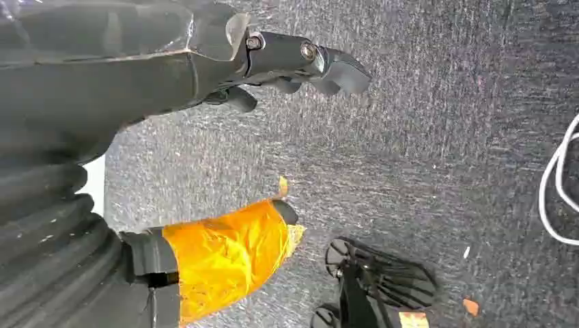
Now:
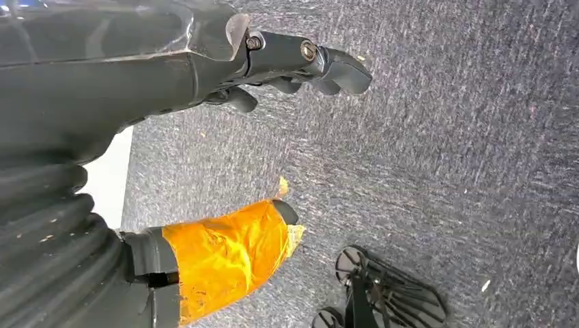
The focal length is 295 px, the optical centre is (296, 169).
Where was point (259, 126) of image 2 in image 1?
[233, 137]
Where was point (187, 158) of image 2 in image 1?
[164, 180]
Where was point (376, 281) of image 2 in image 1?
[366, 266]
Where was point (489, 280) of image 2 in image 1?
[468, 246]
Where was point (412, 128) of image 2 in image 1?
[377, 115]
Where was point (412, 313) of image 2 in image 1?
[404, 292]
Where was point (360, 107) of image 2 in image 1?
[326, 103]
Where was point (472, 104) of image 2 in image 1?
[427, 85]
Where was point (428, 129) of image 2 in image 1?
[392, 114]
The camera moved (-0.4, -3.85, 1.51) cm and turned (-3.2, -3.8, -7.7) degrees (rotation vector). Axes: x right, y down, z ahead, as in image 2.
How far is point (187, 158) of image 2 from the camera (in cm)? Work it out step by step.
Match in image 1: (164, 180)
Lens distortion: small
Without the rotation = (164, 180) rotated by (3.2, 3.8, 7.7) degrees = (187, 147)
Parallax in y = 147 - 158 = -11 px
Pixels from centre = 147 - 169 = -22 px
Depth = (focal length × move down - pixels from centre × move ahead) / parallax = (295 × (-3.85) - (-22) × 1.51) / (-11) = (-1135.75 - (-33.22)) / (-11) = -1102.53 / (-11) = 100.2 cm
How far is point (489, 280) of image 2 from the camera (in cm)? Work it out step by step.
Match in image 1: (468, 246)
Lens distortion: small
Without the rotation = (468, 246) rotated by (3.2, 3.8, 7.7) degrees = (481, 256)
Parallax in y = 256 - 280 = -24 px
Pixels from centre = 256 - 169 = 87 px
Depth = (focal length × move down - pixels from centre × move ahead) / parallax = (295 × (-3.85) - 87 × 1.51) / (-24) = (-1135.75 - 131.37) / (-24) = -1267.12 / (-24) = 52.8 cm
